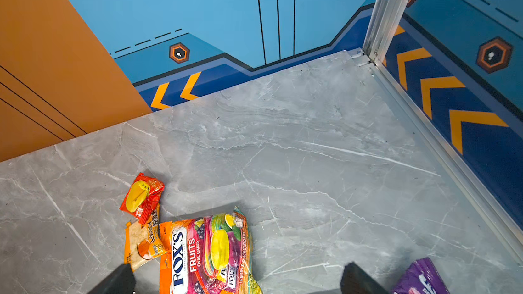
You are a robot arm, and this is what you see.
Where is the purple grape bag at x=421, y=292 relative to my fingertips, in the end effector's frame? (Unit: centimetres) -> right by 22.3 cm, down by 16.5 cm and forward by 9.3 cm
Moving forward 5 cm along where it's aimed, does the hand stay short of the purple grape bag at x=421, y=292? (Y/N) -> Y
